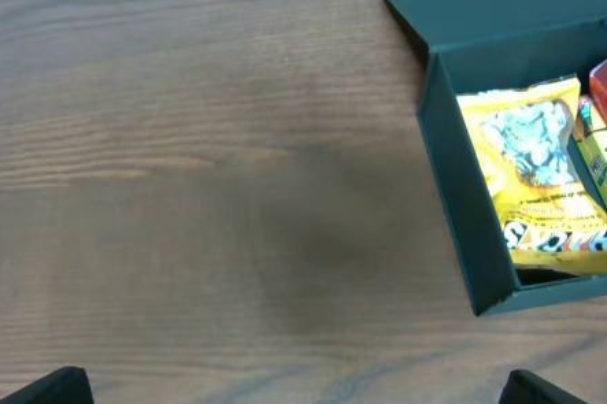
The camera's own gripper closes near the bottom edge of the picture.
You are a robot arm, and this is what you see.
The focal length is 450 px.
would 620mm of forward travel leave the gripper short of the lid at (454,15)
no

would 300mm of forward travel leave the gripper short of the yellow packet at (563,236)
no

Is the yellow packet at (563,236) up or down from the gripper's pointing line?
down

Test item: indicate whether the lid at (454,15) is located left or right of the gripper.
right

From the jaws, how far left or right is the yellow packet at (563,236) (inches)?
7.4in right

